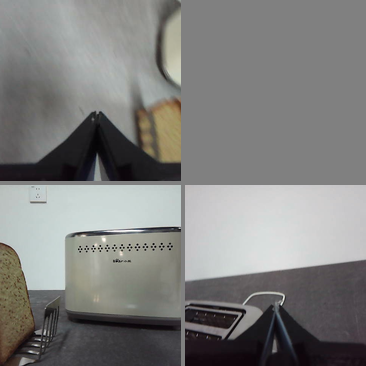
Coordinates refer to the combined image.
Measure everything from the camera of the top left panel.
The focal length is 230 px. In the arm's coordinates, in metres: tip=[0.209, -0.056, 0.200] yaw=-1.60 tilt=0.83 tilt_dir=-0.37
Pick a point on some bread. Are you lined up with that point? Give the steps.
Bread: at (174, 130)
Spot straight below the gripper: (46, 149)
Offset right in the image ≈ 0.125 m
Offset up in the image ≈ 0.015 m
Image right, in the arm's axes = (cos(yaw), sin(yaw)) = (cos(-1.60), sin(-1.60)) = (-0.029, -1.000)
Image up, in the arm's axes = (-sin(yaw), cos(yaw)) = (1.000, -0.029)
Move = offset right × image right + offset up × image up = 0.125 × (-0.029, -1.000) + 0.015 × (1.000, -0.029) = (0.011, -0.125) m
New position = tip + move = (0.209, -0.056) + (0.011, -0.125) = (0.220, -0.181) m
Distance to move = √(0.011² + (-0.125)²) = 0.125 m
Lined up (within 0.02 m)? 0.125 ≥ 0.02, so no
